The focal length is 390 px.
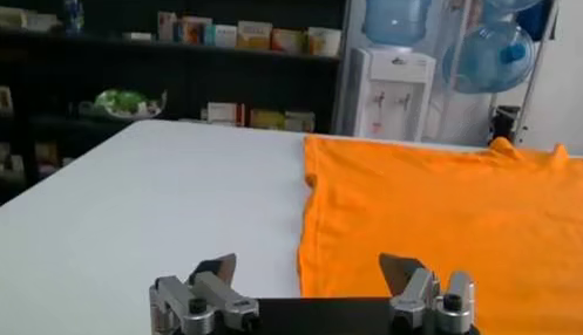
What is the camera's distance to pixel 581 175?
58.7 centimetres

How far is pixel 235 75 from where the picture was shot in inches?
75.05

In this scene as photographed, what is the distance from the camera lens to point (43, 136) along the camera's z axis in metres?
2.008

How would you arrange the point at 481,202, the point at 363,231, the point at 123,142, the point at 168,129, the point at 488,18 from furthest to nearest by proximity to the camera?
the point at 488,18 > the point at 168,129 > the point at 123,142 > the point at 481,202 > the point at 363,231

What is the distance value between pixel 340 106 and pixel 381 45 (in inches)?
13.05

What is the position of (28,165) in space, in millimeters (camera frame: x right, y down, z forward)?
(-1197, -8, 1747)

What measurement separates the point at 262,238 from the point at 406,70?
1.339m

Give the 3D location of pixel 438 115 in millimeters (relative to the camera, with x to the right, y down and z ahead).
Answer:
(736, -262, 1928)

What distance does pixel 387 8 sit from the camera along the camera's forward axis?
153.5cm

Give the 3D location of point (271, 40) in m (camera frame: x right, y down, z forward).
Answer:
(-0.092, -0.584, 1.776)

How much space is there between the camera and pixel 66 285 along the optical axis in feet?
0.940

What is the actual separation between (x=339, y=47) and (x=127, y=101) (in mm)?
977

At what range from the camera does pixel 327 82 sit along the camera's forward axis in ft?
6.259

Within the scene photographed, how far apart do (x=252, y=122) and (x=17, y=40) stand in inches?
46.69

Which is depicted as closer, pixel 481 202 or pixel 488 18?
pixel 481 202

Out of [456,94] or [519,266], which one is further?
[456,94]

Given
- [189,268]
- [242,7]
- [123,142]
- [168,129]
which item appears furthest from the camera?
[242,7]

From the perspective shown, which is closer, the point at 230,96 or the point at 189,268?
the point at 189,268

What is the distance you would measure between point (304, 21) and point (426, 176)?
146.7 centimetres

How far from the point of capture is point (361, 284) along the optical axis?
310 mm

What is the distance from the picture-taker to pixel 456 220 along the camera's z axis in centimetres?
42.4

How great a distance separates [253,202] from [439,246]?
0.655 feet

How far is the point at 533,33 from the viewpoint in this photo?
153.5 centimetres
